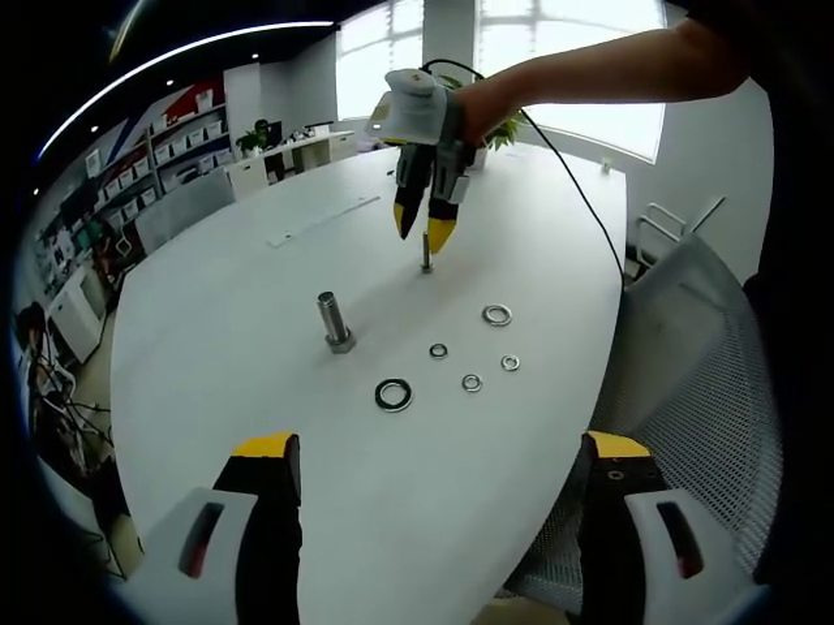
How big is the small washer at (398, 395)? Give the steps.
True size ≈ 3.4 cm
Opposite edges: (375, 395), (412, 395)
Size in the image = 412 − 375 = 37 px
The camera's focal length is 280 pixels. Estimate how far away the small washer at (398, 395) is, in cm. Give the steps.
Depth = focal length × true size / size in the image = 280 × 3.4 / 37 = 25.7 cm
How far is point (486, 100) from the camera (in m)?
0.204
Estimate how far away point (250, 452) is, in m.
0.081
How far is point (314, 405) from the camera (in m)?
0.232
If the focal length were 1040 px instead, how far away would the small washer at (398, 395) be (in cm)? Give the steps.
Depth = focal length × true size / size in the image = 1040 × 3.4 / 37 = 95.6 cm
